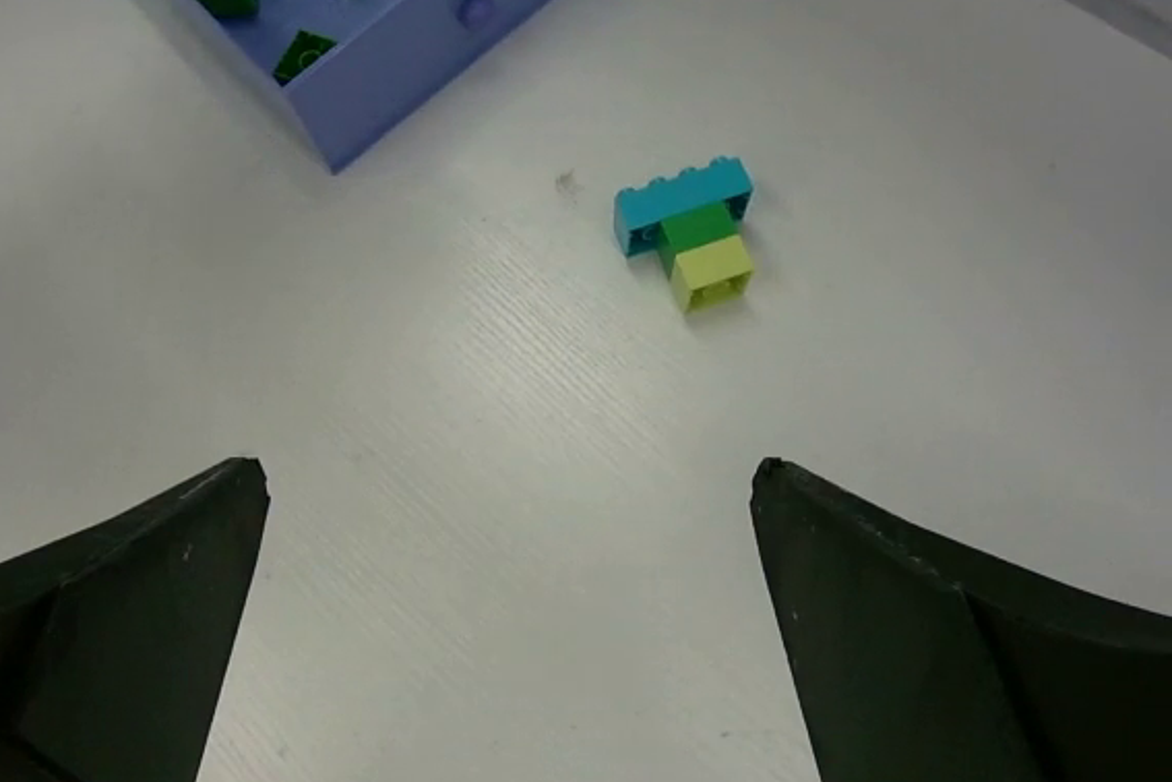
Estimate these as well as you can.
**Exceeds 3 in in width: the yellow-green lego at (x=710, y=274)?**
no

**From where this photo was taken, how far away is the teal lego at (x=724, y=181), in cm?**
38.5 cm

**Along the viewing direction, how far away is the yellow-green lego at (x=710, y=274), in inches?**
14.6 in

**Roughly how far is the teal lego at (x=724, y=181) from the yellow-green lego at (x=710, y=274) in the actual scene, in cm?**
4.9 cm

